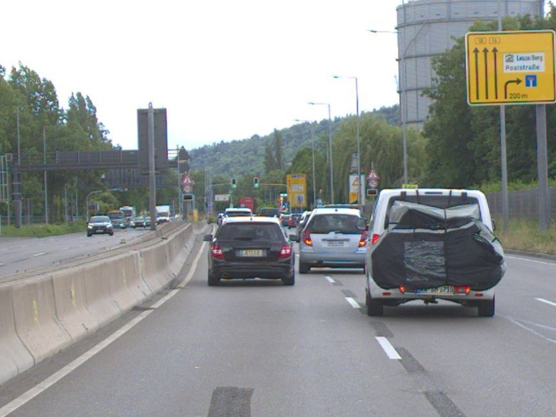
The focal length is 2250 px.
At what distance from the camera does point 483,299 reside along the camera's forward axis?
102ft

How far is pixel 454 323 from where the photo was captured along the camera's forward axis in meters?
30.8

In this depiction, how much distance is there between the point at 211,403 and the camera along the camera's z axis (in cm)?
1819

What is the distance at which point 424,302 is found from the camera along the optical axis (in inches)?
1239

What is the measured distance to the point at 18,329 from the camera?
2103cm

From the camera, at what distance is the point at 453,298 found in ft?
101

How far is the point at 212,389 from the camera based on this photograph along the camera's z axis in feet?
64.7

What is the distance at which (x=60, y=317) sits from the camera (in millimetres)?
24301

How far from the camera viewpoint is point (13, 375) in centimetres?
1948

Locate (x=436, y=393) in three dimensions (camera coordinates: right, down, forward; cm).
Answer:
(136, 158, 1929)
